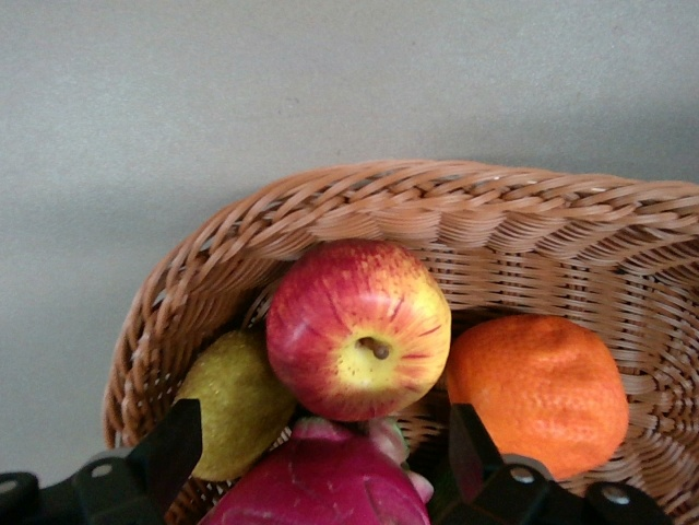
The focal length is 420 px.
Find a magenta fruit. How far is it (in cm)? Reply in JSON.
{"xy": [322, 488], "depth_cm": 16.3}
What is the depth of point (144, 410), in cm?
17.8
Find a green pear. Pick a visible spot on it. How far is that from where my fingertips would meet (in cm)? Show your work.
Where the fingertips would meet: pixel (326, 427), depth ≈ 16.4 cm
Green pear: pixel (235, 405), depth ≈ 17.1 cm
Ahead = object depth − fingertip depth = 17.1 − 16.4 = 0.7 cm
Right of the fingertips ≈ -3.7 cm
Down from the fingertips ≈ -0.6 cm
Straight-line distance = √(ahead² + right² + down²) = √(0.7² + (-3.7)² + (-0.6)²) = 3.8 cm
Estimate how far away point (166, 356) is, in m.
0.175
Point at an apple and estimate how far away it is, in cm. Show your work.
Location: (358, 329)
Edges: (267, 330), (450, 330)
Span in pixels = 450 − 267 = 183 px
True span ≈ 6.8 cm
Depth = focal length × true span / span in pixels = 420 × 6.8 / 183 = 15.6 cm
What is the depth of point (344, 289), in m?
0.145
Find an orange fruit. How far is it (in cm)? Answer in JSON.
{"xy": [541, 394], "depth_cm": 16.4}
